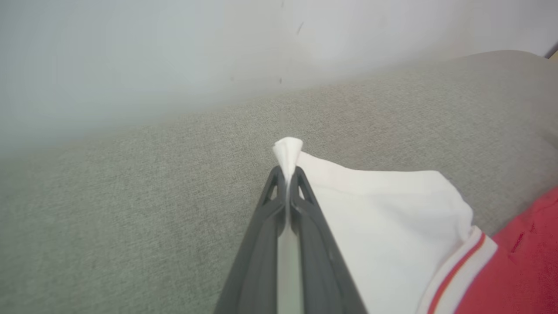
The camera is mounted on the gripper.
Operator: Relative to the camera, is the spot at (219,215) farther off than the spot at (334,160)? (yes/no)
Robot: no
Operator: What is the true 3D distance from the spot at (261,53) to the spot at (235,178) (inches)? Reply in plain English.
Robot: The distance is about 10.9 inches.
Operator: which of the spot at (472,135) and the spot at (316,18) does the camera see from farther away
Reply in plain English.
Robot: Probably the spot at (316,18).
